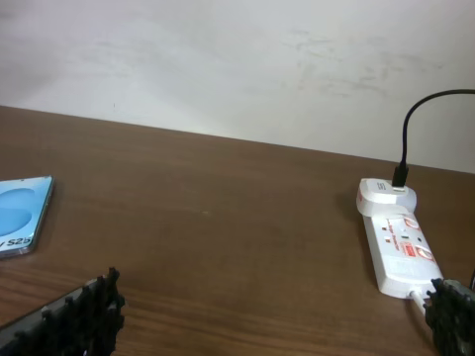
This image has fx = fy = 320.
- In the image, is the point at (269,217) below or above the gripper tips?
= Above
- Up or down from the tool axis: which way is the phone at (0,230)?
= Down
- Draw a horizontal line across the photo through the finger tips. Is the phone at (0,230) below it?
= No
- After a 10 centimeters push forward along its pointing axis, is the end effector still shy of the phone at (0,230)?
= Yes
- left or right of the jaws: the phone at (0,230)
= left
